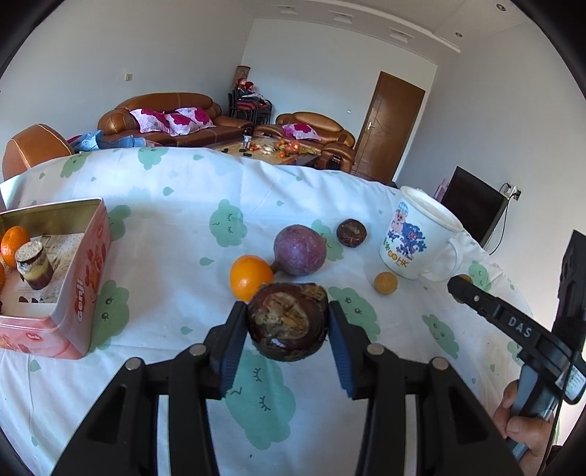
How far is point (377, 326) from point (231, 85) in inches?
179.67

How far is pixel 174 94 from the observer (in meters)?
2.14

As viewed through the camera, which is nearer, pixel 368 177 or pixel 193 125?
pixel 193 125

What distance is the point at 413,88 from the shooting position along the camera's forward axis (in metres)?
2.77

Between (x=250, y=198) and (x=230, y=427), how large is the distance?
0.24 metres

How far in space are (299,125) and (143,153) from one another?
3402mm

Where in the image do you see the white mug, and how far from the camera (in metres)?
(414, 237), 0.235 metres

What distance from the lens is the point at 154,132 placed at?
1.62 meters

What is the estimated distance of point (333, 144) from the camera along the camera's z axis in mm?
3083

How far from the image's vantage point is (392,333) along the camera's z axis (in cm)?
18.9

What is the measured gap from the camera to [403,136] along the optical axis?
11.017 feet

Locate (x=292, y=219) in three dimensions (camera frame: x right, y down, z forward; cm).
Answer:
(0.7, -4.0, 28.4)

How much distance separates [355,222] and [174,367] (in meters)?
0.27

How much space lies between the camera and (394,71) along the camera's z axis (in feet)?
8.85

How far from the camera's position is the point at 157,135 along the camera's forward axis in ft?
5.16

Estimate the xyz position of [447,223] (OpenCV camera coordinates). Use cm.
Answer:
(19.0, -3.2, 21.4)

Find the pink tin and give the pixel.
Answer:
(82,289)

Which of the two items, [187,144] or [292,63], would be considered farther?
[292,63]
